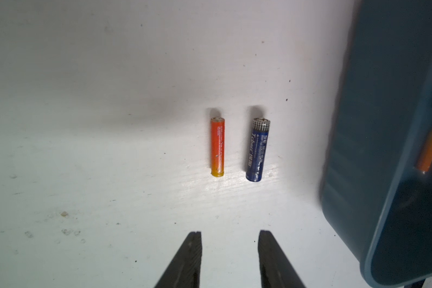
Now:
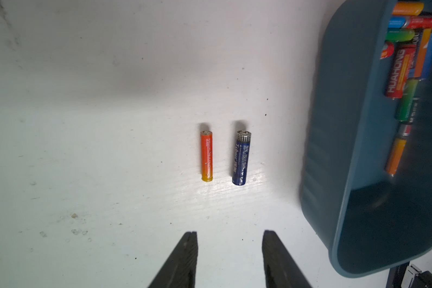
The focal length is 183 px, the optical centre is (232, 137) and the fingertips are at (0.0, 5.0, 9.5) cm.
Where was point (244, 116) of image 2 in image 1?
[261, 101]
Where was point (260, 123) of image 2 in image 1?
[280, 109]
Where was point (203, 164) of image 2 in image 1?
[213, 157]
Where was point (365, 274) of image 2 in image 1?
[399, 285]
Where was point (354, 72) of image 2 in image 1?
[411, 40]
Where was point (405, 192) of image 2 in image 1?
out of view
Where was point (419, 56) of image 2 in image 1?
out of view
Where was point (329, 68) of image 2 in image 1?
[369, 41]
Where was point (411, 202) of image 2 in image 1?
out of view
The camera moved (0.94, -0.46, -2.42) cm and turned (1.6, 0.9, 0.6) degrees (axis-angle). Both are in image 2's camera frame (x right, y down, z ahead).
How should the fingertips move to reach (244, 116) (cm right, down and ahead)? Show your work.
In image 1: (261, 101)
Lens distortion: small
With the camera's turn undone = (261, 101) rotated by (-1.6, -0.9, -0.6) degrees = (258, 106)
Shift in x = 258 − 244 = 14 px
Pixels from centre = 258 − 232 = 26 px
Depth = (focal length × move right − pixels from centre × move ahead) / shift = (183 × 0.94 − 26 × (-2.42)) / 14 = (172.02 − (-62.92)) / 14 = 234.94 / 14 = 16.8 cm
Right of the camera = (x − centre x) × depth / focal length = (244 − 232) × 16.8 / 183 = 1.1 cm
Down from the camera = (y − centre y) × depth / focal length = (116 − 137) × 16.8 / 183 = -1.9 cm
From the fingertips = (right, down, depth) − fingertips = (1.1, -1.9, 16.8) − (0.0, 5.0, 9.5) = (1.1, -6.9, 7.3) cm
Between the fingers? no
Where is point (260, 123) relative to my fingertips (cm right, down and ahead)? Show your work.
In image 1: (280, 109)
Lens distortion: small
With the camera's turn undone = (280, 109) rotated by (-1.6, -0.9, -0.6) degrees = (276, 114)
Shift in x = 276 − 260 = 16 px
Pixels from centre = 276 − 232 = 44 px
Depth = (focal length × move right − pixels from centre × move ahead) / shift = (183 × 0.94 − 44 × (-2.42)) / 16 = (172.02 − (-106.48)) / 16 = 278.5 / 16 = 17.4 cm
Right of the camera = (x − centre x) × depth / focal length = (260 − 232) × 17.4 / 183 = 2.7 cm
Down from the camera = (y − centre y) × depth / focal length = (123 − 137) × 17.4 / 183 = -1.3 cm
From the fingertips = (right, down, depth) − fingertips = (2.7, -1.3, 17.4) − (0.0, 5.0, 9.5) = (2.7, -6.3, 7.9) cm
Between the fingers? no
